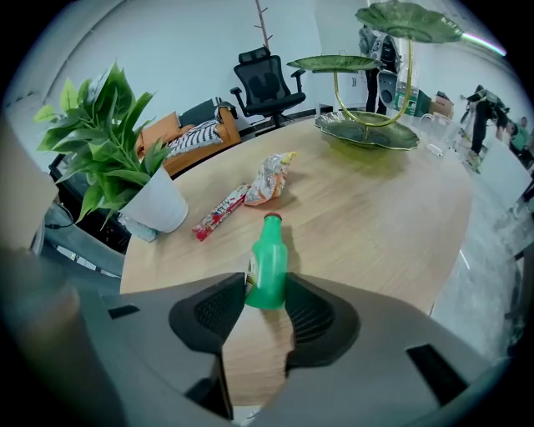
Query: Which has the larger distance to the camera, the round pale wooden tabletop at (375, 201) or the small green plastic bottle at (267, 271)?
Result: the round pale wooden tabletop
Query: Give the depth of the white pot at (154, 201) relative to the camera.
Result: approximately 6.1 inches
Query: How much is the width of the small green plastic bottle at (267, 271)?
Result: approximately 1.3 inches
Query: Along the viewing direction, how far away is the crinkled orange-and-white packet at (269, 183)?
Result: approximately 6.4 inches
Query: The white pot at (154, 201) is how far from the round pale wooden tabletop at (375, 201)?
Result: approximately 12.7 inches
